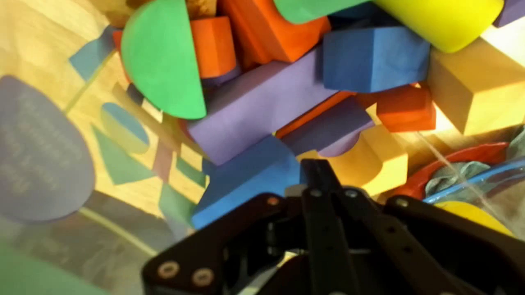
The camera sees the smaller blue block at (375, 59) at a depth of 18.5 centimeters.
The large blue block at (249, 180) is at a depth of 19.5 centimeters.
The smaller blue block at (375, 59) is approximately 3.9 centimeters in width.
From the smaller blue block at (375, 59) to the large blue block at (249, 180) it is 10.8 centimeters.
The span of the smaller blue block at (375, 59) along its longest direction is 7.4 centimeters.
